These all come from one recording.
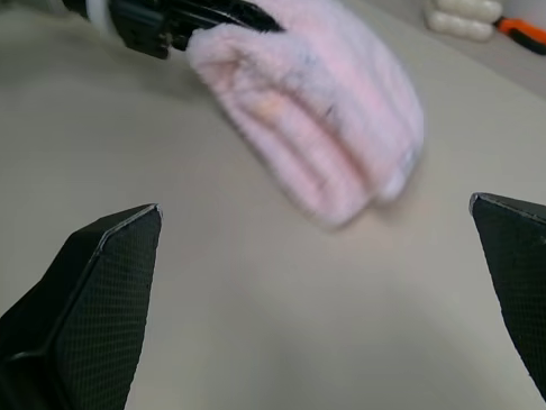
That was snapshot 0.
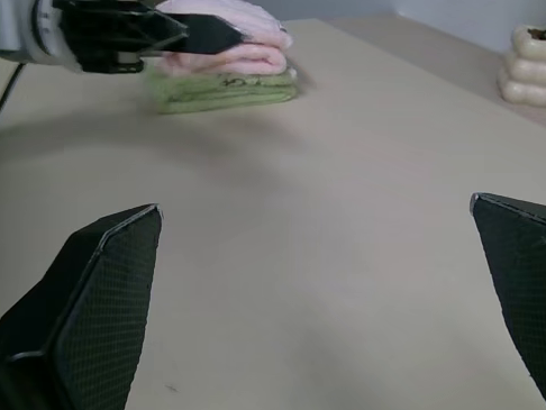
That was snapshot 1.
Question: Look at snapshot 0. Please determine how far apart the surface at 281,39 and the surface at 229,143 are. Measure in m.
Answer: 0.079

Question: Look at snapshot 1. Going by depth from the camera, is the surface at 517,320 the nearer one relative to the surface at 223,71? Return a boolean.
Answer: True

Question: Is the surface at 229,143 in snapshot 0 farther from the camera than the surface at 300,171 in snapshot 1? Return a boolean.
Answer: False

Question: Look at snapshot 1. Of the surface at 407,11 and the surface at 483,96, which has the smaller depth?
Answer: surface at 483,96

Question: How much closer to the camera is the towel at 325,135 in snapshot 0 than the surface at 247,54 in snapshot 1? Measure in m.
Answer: 0.198

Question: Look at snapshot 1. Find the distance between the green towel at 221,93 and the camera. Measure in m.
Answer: 0.484

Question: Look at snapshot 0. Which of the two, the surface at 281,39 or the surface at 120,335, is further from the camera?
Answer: surface at 281,39

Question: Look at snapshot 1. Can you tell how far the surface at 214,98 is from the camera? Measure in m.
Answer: 0.483

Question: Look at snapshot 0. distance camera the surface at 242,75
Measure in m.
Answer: 0.279

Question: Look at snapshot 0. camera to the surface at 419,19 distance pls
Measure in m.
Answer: 0.616

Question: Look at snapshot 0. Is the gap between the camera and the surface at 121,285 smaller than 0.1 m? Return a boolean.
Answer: True

